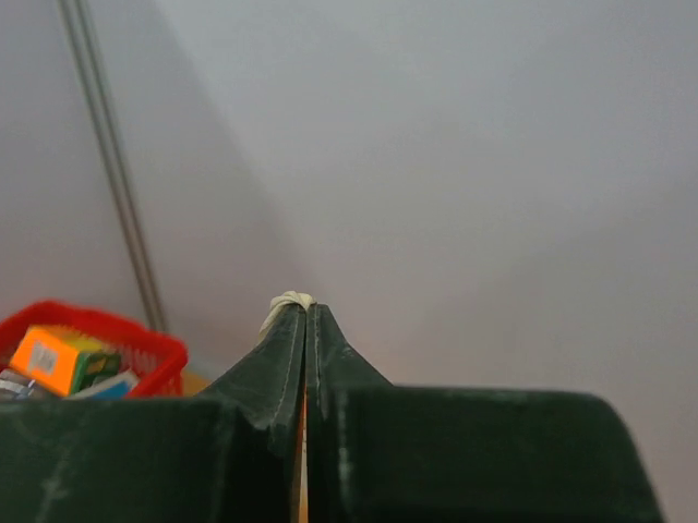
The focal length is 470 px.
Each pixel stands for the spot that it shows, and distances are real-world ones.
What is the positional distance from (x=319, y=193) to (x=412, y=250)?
14.3 centimetres

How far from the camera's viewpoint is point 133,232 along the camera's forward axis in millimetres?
834

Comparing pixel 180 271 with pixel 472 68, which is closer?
pixel 472 68

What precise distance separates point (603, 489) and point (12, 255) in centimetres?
82.5

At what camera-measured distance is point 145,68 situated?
2.155 feet

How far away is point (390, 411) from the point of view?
0.112ft

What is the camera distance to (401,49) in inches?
18.86

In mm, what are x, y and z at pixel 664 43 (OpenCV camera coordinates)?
(249, -173, 391)

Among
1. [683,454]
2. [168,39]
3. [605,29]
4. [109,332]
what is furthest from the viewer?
[109,332]

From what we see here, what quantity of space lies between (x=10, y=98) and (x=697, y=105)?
79.9 cm

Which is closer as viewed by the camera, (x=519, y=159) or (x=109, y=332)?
(x=519, y=159)

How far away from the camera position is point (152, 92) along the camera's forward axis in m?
0.673

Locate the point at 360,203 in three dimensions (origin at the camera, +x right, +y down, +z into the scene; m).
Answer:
(0.013, -0.073, 0.591)

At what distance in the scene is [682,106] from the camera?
0.405 m

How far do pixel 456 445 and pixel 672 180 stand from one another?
0.490 meters

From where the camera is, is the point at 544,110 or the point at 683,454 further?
the point at 683,454

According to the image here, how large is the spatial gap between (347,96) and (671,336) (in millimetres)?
415

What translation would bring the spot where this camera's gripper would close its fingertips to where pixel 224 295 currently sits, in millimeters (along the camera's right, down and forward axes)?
(-199, 43, 656)

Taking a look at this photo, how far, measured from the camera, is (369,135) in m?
0.542

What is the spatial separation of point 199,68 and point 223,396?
631mm

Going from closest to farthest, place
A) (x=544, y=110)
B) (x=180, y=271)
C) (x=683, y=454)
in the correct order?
(x=544, y=110) < (x=683, y=454) < (x=180, y=271)

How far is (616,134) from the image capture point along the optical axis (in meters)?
0.434

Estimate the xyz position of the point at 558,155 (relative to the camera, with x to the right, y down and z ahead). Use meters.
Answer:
(0.198, -0.101, 0.462)

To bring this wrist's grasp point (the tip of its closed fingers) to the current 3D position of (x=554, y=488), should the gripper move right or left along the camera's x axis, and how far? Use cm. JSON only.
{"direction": "right", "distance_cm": 3.3}

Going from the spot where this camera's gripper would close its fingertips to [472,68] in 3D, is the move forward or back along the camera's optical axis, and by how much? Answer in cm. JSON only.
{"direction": "forward", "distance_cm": 31.1}

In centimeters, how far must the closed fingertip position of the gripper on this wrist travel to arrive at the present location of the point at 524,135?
39.7

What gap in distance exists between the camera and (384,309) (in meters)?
0.650
